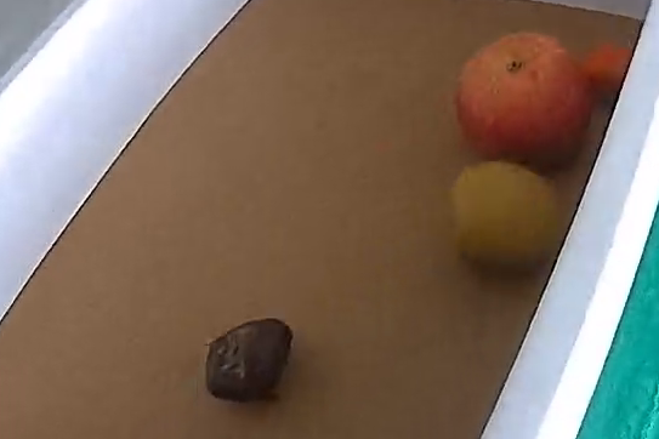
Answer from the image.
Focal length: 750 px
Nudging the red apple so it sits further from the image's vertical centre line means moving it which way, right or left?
right
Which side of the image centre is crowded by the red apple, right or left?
right
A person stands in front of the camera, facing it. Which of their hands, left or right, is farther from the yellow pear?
right
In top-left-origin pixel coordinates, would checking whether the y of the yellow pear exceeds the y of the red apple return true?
yes
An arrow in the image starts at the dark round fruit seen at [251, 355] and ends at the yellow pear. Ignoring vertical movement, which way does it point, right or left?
right
